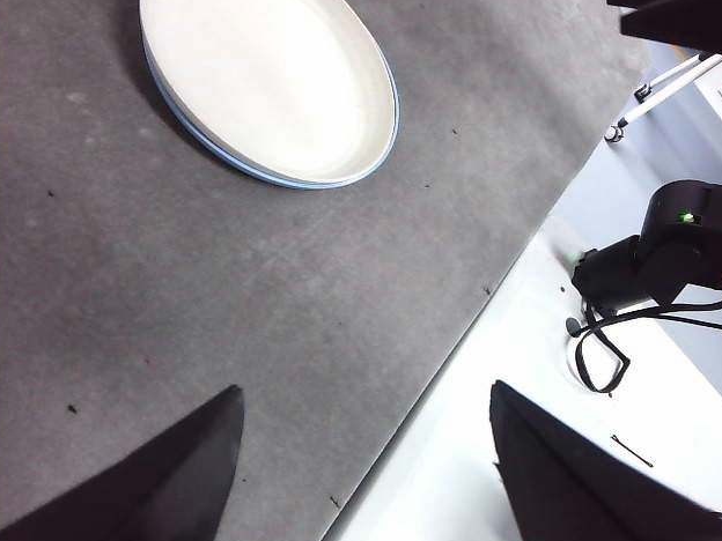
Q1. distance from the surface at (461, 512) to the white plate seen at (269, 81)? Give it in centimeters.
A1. ~34.8 cm

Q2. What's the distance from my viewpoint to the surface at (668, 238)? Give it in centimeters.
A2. ~43.2 cm

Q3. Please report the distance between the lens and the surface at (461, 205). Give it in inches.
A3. ~18.8 in

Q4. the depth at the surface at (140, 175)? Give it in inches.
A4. ~13.1 in

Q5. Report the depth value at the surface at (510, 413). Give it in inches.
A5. ~4.1 in

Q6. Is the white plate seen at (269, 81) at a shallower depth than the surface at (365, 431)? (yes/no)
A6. no

